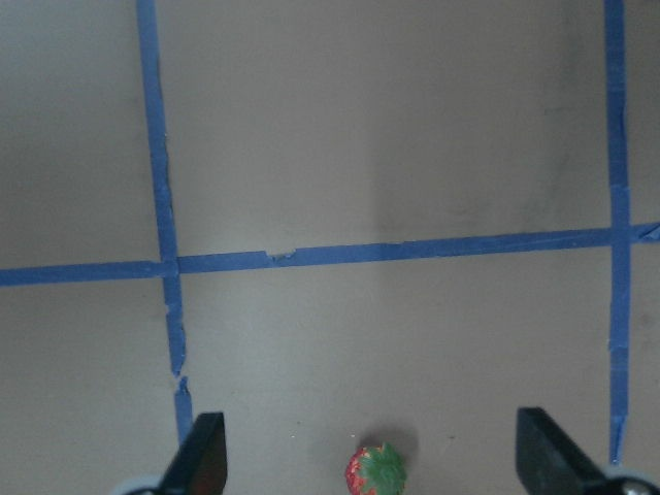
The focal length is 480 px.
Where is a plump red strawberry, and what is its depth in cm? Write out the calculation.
Position in the image: (374, 471)
Opposite edges: (347, 468), (403, 468)
Apparent size = 403 − 347 = 56 px
Real size ≈ 3.0 cm
Distance from the camera = focal length × real size ÷ apparent size = 480 × 3.0 ÷ 56 = 25.7 cm
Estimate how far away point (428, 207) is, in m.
0.257
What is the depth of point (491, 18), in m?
0.245
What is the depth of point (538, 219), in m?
0.256
